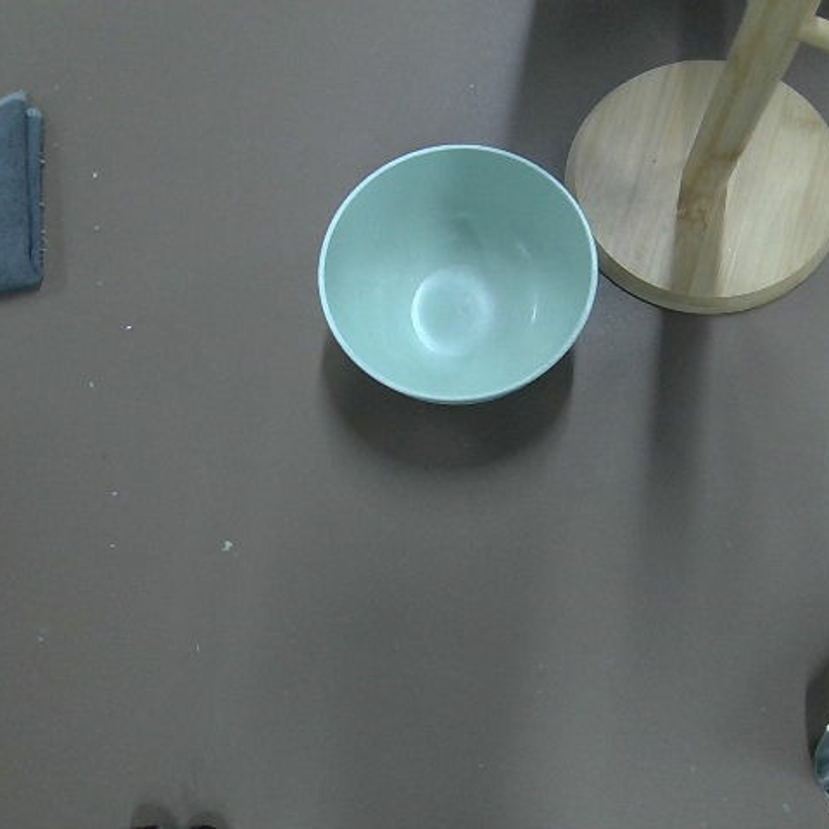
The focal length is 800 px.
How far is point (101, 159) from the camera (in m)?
0.475
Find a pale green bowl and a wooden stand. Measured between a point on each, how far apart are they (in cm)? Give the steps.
Pale green bowl: pixel (458, 266), depth: about 42.8 cm
Wooden stand: pixel (707, 171), depth: about 40.5 cm
Difference in the image plane: about 13.3 cm
Depth difference = 42.8 - 40.5 = 2.3 cm
Straight-line distance = sqrt(difference in the image plane^2 + depth difference^2) = sqrt(13.3^2 + 2.3^2) = 13.5 cm
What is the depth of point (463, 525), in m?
0.406
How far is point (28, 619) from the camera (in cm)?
40.8
